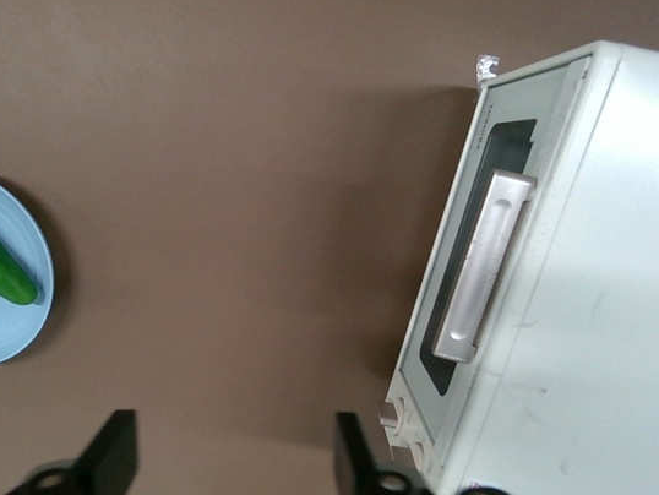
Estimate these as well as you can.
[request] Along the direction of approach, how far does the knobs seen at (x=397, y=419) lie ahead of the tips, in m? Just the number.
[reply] 0.279
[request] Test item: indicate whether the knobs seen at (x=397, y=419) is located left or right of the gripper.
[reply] right
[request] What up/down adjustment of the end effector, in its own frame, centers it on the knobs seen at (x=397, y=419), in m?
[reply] down by 0.135
